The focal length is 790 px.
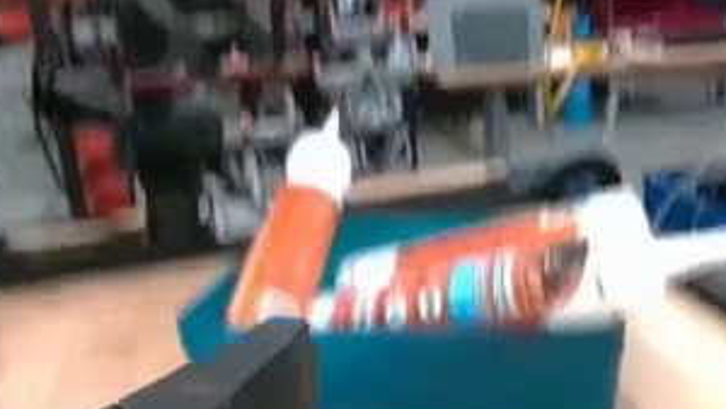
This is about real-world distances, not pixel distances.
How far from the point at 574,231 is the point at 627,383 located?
115 millimetres

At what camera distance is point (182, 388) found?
0.081 metres

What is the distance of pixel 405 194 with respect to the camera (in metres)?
0.844

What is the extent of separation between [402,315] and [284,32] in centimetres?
25.9

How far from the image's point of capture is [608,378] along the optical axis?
1.305ft

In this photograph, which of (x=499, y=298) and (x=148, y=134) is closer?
(x=499, y=298)

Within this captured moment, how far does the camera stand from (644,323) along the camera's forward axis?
514mm

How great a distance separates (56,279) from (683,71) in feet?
7.333

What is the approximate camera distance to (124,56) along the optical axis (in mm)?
565

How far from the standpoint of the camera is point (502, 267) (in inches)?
16.25

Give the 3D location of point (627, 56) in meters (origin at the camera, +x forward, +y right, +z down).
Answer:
(2.453, 0.870, -0.483)

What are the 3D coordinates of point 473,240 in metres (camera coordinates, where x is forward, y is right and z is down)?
(0.448, 0.065, 0.021)

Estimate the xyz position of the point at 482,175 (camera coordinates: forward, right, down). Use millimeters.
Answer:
(871, 138, -32)

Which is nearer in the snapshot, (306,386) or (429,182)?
(306,386)

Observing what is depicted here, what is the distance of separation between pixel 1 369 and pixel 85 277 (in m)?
0.161

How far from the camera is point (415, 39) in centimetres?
237.1

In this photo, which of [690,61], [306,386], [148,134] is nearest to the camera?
[306,386]

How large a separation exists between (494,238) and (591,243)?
66 mm

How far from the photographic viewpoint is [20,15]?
2.647 metres

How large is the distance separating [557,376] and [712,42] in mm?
2641

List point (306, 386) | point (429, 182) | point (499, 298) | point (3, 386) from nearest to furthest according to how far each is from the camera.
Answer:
point (306, 386) < point (499, 298) < point (3, 386) < point (429, 182)

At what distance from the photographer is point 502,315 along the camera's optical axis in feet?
1.319

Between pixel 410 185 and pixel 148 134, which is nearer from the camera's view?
pixel 148 134
